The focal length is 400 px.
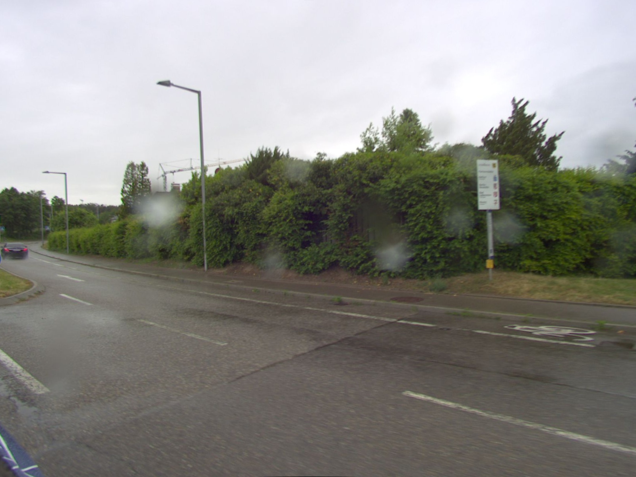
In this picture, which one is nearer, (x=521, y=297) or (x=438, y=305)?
(x=521, y=297)

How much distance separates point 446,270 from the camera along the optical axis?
10.6 metres

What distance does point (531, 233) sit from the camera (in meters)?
11.0

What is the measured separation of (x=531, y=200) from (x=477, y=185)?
1.88m

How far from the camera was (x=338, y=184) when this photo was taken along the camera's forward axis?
46.9ft

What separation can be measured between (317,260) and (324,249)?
431 mm

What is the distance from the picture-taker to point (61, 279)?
1928 cm

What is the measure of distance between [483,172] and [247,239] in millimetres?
9413

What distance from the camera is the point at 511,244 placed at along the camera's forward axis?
1117cm

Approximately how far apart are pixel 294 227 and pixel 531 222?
741cm

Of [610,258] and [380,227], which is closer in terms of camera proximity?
[380,227]

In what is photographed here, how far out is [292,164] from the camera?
16.7 m

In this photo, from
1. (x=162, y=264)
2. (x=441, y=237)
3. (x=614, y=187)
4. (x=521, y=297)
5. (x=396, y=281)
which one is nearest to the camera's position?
(x=521, y=297)

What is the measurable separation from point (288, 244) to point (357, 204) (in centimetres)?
309

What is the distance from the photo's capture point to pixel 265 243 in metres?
15.6

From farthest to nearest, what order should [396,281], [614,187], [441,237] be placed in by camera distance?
[614,187] → [396,281] → [441,237]

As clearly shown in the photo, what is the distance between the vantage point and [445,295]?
9.76m

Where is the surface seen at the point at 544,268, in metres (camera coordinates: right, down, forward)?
(6.39, 0.84, 11.33)

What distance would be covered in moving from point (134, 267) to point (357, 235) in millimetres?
17832

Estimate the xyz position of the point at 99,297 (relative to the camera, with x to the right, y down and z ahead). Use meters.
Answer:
(-6.24, 1.65, 11.25)

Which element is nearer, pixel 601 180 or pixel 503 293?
pixel 503 293

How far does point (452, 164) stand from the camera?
1207 cm

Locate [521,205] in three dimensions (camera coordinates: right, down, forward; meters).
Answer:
(5.43, -0.85, 10.69)
